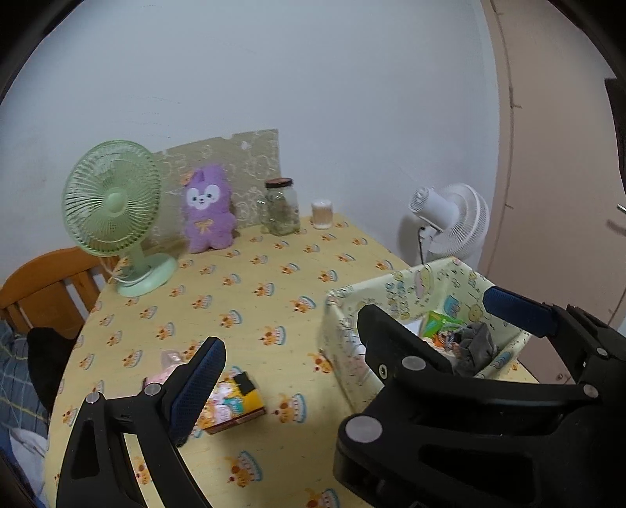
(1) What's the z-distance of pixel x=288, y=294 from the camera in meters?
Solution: about 0.403 m
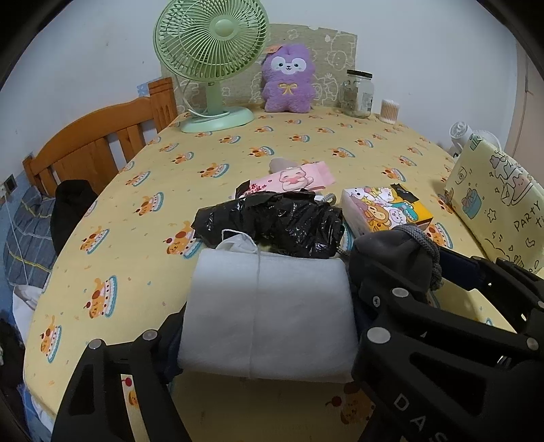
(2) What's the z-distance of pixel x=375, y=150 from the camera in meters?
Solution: about 0.297 m
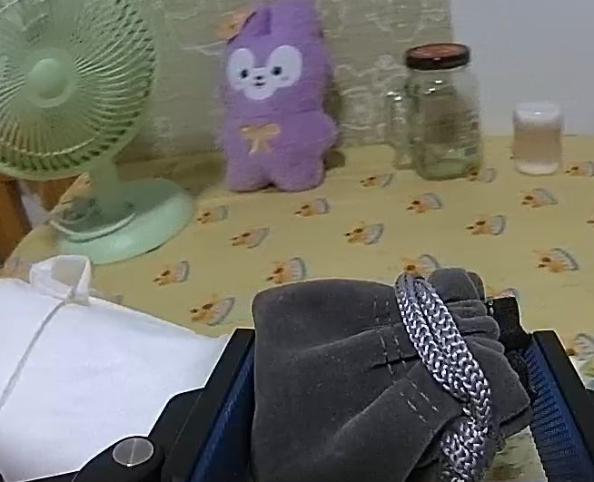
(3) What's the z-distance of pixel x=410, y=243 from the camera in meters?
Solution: about 0.503 m
